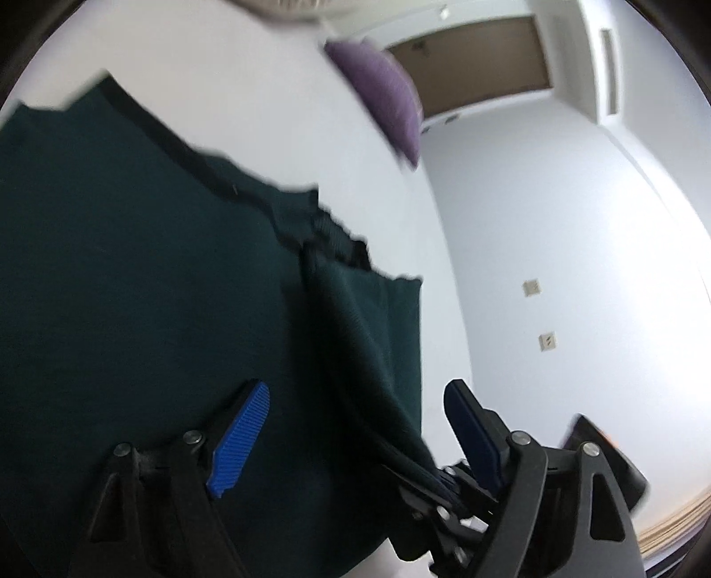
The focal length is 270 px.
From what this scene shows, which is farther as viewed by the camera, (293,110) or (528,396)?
(528,396)

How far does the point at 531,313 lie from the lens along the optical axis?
1.318 m

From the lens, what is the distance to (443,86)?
194.9 cm

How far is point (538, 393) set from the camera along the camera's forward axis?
1.169 m

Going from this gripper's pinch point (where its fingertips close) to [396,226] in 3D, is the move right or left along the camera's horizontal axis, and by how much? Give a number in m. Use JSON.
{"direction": "right", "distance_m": 0.071}

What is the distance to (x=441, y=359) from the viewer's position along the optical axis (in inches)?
20.73

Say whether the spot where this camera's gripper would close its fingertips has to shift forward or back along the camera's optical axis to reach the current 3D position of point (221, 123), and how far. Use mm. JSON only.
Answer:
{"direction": "forward", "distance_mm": 23}

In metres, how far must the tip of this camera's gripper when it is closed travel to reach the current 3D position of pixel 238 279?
0.077

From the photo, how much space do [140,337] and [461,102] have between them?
311.8cm

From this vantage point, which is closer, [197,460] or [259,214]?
[197,460]

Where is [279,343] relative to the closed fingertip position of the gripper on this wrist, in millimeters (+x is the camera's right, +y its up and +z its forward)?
(-43, 15, 18)

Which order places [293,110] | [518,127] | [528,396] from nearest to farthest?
1. [293,110]
2. [528,396]
3. [518,127]

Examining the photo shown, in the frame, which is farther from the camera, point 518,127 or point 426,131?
point 426,131

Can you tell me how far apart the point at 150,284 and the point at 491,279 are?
1.699 m

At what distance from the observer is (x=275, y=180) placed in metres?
0.203

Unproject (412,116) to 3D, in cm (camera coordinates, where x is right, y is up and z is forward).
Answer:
(14.5, 49.7, 57.9)

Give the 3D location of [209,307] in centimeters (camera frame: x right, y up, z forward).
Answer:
(-6.9, 0.0, 11.6)

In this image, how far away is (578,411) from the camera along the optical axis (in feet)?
3.298

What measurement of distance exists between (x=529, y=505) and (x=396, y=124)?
0.744 m

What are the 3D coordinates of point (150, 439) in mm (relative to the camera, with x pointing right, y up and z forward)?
(-81, -52, 76)

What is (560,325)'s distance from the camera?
3.949ft

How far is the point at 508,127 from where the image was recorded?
5.876 feet

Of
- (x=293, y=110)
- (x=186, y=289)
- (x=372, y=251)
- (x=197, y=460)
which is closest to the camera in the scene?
(x=197, y=460)

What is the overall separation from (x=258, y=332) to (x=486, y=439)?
0.116 metres

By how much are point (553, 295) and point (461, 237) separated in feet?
2.441

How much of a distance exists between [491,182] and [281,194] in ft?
6.756

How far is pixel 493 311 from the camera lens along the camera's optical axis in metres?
1.454
